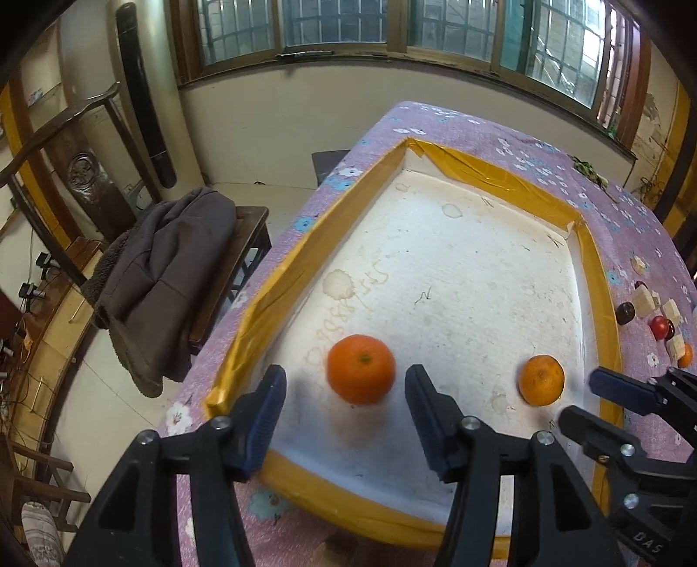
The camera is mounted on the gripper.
Operator: From the camera's view, to catch the grey coat before it topples sideways into the bright orange at (x=360, y=369), put the support on its left or right side?
(a) right
(b) left
Robot: a
Operator: From the viewpoint of someone looking back toward the camera, is the grey coat right of the bright orange at (x=360, y=369)?
(a) no
(b) yes
Robot: b
Operator: If the bright orange at (x=360, y=369) and the grey coat were towed in a line straight toward the camera, would the bright orange at (x=360, y=369) be in front?
(a) yes
(b) no
Robot: a
Operator: If the two objects were actually the same size, which would look smaller in the image, the grey coat or the bright orange at (x=360, y=369)?
(a) the bright orange
(b) the grey coat
Robot: b
